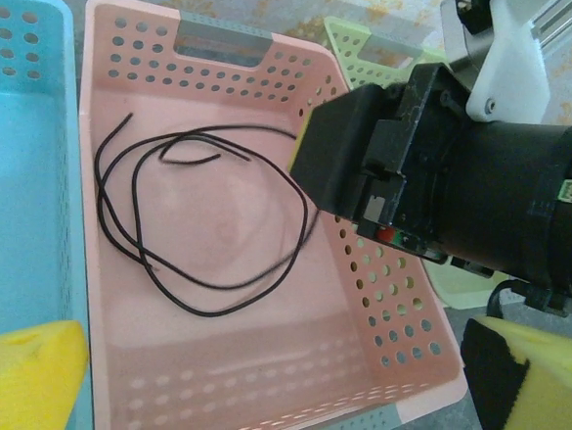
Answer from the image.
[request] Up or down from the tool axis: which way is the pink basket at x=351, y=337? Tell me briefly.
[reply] The gripper should go down.
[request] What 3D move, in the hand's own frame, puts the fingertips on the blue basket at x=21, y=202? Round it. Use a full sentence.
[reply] Go 0.16 meters to the left, 0.04 meters down and 0.15 meters forward.
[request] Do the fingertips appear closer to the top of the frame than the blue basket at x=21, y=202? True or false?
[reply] False.
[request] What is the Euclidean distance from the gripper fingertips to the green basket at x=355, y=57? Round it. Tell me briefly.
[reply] 0.40 meters from the fingertips.
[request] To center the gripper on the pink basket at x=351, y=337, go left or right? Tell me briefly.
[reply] My answer: right.
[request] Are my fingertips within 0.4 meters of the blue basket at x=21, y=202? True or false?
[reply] true
